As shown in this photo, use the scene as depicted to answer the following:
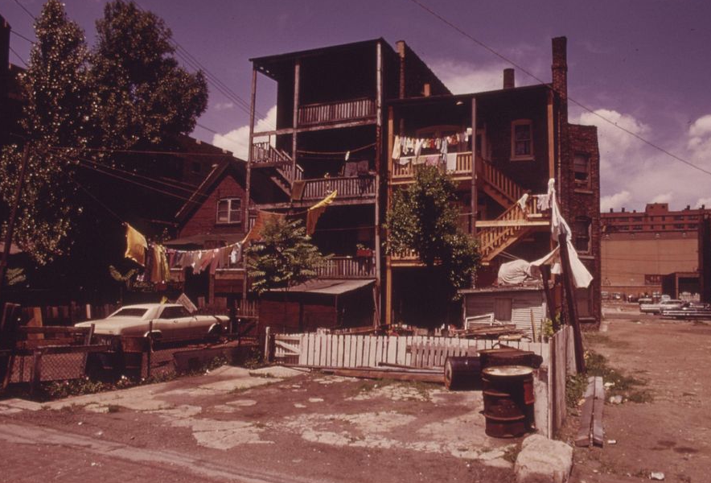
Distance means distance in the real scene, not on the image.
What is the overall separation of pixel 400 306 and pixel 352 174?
6.94m

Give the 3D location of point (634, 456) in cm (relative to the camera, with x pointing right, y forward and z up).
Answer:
(405, 690, -312)

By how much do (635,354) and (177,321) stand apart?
666 inches

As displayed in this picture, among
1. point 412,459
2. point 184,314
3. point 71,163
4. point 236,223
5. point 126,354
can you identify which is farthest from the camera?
point 236,223

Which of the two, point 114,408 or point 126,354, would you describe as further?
point 126,354

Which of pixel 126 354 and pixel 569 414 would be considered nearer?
pixel 569 414

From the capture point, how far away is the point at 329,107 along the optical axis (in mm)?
24502

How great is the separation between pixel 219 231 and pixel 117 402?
19.4 meters

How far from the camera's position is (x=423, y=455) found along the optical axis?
23.3 ft

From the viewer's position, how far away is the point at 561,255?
11940mm

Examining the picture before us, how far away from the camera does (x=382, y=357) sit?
46.0 ft

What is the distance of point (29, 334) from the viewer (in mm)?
15005

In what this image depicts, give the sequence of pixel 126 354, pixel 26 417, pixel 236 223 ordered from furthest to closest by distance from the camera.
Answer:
pixel 236 223 > pixel 126 354 > pixel 26 417

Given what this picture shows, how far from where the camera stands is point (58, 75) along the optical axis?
24923 mm

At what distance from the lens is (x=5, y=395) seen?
10694mm

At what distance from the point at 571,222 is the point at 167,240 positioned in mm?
23175

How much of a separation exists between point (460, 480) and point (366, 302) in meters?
16.2

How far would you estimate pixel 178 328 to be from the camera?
17.4 meters

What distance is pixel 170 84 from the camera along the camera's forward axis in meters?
28.0

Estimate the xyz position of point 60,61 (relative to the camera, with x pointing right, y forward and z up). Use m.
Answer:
(-14.68, 25.07, 8.96)

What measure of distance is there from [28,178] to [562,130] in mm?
26841

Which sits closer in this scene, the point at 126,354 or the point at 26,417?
the point at 26,417

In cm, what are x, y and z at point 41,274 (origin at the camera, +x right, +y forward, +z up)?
(-1572, 2504, -168)
